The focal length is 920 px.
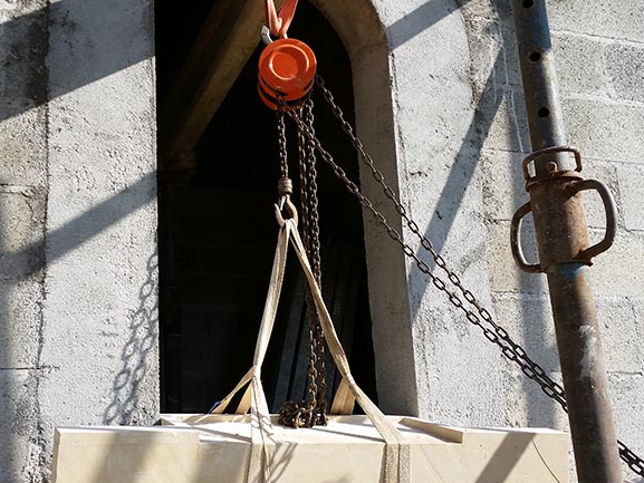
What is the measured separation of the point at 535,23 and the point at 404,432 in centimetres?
113

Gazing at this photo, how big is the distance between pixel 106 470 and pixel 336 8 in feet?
6.67

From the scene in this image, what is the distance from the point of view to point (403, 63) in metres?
3.20

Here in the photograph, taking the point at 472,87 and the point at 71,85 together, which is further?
the point at 472,87

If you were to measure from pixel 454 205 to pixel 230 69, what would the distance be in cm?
99

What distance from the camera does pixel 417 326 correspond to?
9.58ft

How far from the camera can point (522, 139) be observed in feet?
10.8

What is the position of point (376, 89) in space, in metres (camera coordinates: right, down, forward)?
(0.19, -0.53, 3.23)

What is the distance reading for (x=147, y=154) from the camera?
106 inches

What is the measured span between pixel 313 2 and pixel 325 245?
1.68 metres

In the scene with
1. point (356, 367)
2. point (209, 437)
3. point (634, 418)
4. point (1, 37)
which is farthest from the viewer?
point (356, 367)

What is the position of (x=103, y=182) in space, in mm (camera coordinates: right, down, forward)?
(-627, -170, 2612)

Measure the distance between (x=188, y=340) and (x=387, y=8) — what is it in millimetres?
2758

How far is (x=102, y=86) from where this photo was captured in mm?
2692

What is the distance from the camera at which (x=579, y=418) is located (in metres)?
2.25

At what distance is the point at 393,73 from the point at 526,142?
54 cm

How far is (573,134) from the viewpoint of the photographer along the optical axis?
133 inches

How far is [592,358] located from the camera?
7.44 ft

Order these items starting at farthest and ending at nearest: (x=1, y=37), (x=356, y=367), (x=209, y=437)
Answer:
(x=356, y=367), (x=1, y=37), (x=209, y=437)

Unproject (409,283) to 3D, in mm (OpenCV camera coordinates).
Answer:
(275, 135, 2965)

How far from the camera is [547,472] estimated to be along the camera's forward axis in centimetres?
229

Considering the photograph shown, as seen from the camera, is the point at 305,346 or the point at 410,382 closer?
the point at 410,382

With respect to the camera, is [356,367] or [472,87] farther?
[356,367]
